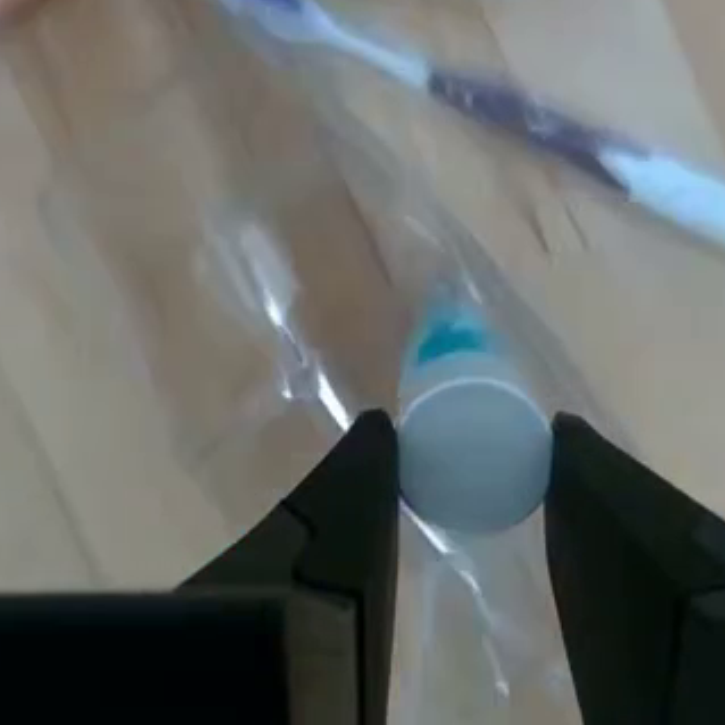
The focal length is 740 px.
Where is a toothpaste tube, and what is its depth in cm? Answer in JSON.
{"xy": [467, 448], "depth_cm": 10.2}
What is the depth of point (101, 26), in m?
0.21
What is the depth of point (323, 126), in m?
0.20
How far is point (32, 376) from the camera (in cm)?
22.2
